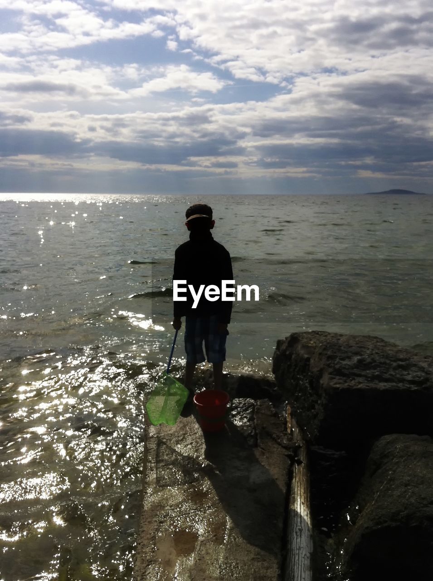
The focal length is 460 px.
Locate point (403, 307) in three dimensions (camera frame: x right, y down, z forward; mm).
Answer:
(4408, 412, 10742)

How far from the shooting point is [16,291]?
12.7 metres

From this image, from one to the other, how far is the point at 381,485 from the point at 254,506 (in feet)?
3.07

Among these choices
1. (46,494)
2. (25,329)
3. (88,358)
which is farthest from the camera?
(25,329)

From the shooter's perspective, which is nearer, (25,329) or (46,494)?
(46,494)

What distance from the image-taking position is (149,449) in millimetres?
4277

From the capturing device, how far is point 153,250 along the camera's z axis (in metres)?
22.4

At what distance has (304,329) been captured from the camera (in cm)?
925

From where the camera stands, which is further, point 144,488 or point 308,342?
point 308,342

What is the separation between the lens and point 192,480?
3.74 metres

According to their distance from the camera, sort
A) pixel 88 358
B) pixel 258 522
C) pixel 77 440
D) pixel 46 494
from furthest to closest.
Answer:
1. pixel 88 358
2. pixel 77 440
3. pixel 46 494
4. pixel 258 522

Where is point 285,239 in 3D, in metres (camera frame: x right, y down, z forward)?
(3.92, -2.90, 25.88)

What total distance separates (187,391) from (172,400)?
0.18 metres

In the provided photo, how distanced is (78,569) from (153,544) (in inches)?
22.8

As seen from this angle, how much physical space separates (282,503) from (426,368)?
2.16m

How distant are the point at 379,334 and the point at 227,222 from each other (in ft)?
106

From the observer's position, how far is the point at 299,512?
341 cm

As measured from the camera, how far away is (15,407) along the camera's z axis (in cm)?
554

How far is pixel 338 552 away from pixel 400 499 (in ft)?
2.04

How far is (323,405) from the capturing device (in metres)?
4.36

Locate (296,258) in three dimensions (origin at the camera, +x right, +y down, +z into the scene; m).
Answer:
(3.28, -1.33, 18.72)

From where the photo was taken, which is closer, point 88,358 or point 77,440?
point 77,440

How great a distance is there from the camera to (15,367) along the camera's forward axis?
6.93 metres
